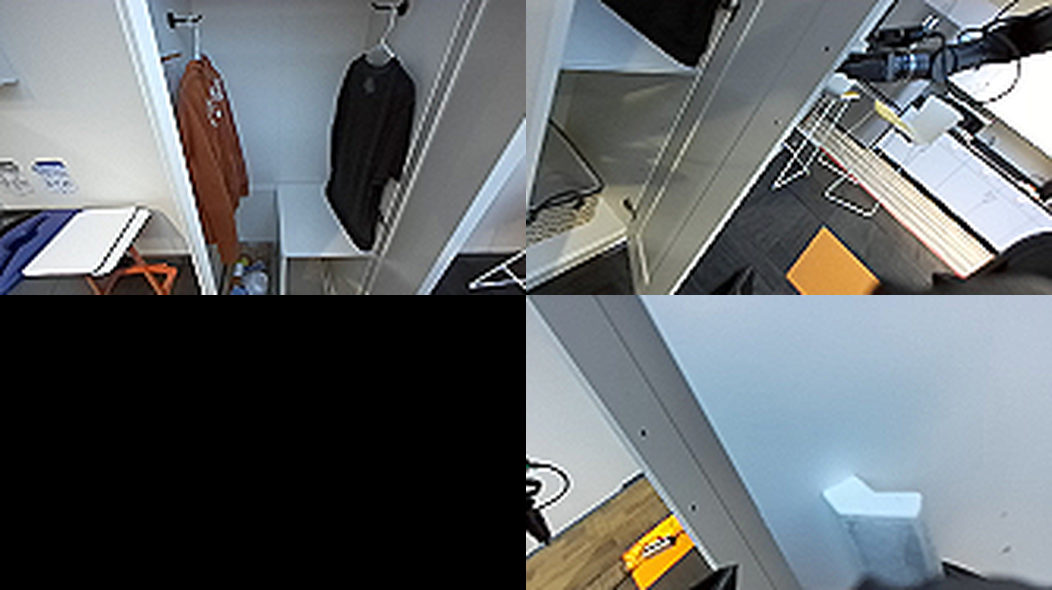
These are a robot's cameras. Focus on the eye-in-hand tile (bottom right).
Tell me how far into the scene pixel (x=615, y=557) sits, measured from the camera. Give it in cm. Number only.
210.5

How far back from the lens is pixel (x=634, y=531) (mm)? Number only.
2316

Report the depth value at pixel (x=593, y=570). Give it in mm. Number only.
2066

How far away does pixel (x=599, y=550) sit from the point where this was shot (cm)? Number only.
227.0

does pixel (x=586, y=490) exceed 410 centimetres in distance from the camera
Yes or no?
no

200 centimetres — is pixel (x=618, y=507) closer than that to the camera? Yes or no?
no

